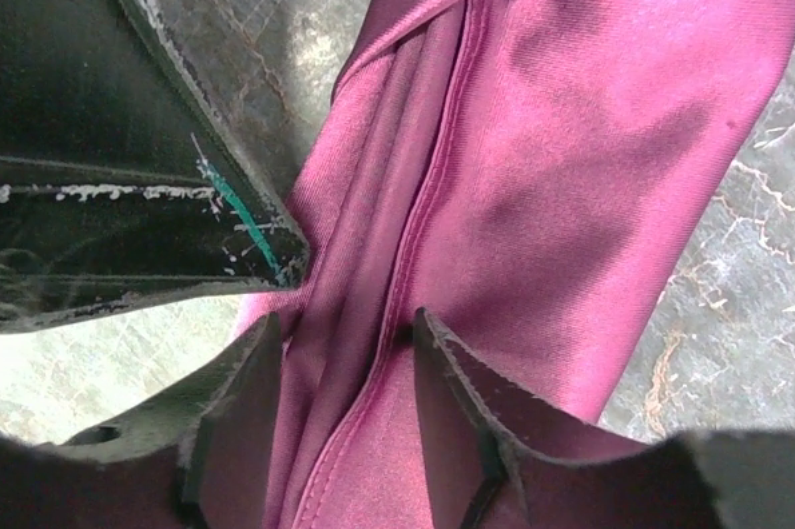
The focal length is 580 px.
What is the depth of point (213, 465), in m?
0.072
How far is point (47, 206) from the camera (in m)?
0.098
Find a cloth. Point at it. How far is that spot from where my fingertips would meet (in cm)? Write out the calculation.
Where the fingertips would meet: pixel (346, 326), depth ≈ 15.0 cm
Cloth: pixel (557, 82), depth ≈ 13.5 cm
Ahead = object depth - fingertip depth = 13.5 - 15.0 = -1.5 cm
Right of the fingertips ≈ 5.0 cm
Down from the fingertips ≈ -5.9 cm
Total distance = √(ahead² + right² + down²) = √((-1.5)² + 5.0² + (-5.9)²) = 7.9 cm
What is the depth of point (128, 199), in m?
0.108
